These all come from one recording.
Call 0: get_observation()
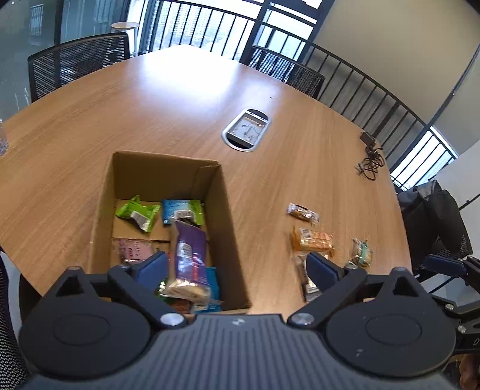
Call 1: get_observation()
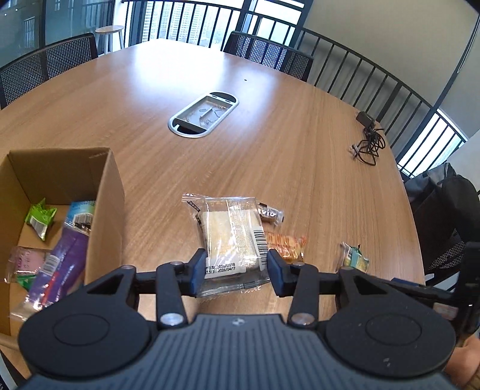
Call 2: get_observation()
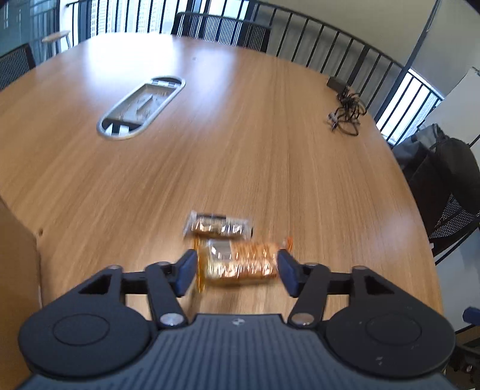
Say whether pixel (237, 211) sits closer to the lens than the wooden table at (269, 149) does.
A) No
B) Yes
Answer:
B
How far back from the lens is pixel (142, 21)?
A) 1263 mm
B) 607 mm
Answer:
A
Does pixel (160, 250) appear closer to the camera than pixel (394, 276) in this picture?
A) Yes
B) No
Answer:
A
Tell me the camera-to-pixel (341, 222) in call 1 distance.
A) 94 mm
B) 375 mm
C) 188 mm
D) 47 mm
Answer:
B
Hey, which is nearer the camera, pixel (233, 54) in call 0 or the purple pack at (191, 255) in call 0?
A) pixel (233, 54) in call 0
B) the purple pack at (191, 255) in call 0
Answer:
B
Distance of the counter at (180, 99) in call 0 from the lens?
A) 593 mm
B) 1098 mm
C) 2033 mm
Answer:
A
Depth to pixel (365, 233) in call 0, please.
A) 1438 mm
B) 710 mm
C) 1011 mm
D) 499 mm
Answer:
D
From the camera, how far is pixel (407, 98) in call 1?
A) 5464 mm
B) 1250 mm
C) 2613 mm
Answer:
B
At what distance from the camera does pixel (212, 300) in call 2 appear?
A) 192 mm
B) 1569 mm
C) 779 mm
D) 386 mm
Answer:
A
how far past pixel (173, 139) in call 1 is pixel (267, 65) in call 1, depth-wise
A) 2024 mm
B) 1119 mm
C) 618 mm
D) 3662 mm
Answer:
C
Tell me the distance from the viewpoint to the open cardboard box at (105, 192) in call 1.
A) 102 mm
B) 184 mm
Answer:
B
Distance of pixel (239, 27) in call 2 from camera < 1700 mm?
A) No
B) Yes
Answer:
B
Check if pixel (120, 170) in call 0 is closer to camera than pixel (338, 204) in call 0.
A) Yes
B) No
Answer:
A
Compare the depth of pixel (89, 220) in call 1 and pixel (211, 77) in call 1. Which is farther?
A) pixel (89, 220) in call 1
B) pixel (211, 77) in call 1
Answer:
B
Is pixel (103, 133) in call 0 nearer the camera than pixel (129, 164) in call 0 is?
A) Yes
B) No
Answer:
B
